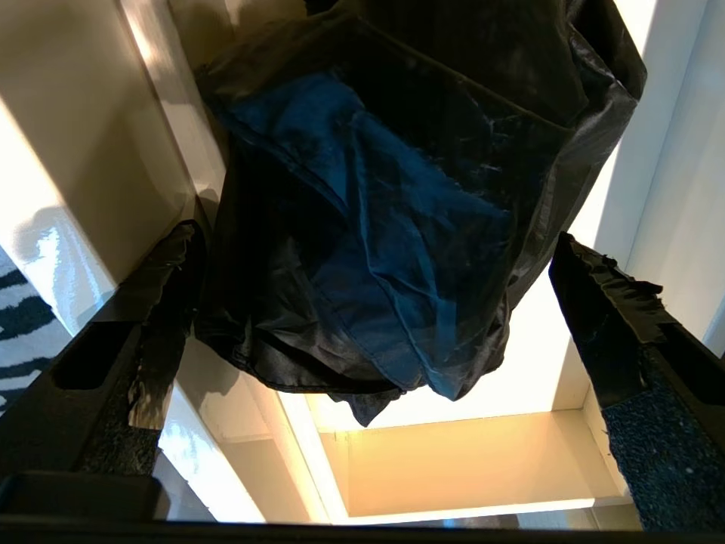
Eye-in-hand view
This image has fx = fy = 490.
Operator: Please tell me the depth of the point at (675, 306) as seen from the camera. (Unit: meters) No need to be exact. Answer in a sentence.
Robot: The depth is 0.23 metres.
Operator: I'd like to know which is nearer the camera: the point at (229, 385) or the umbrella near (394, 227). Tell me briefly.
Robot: Closer: the umbrella near (394, 227)
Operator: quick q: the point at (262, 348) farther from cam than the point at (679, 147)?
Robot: no
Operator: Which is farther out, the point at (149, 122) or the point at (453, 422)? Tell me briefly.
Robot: Farther: the point at (453, 422)
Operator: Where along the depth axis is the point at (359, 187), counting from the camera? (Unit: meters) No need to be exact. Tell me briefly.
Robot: 0.11 metres, roughly.
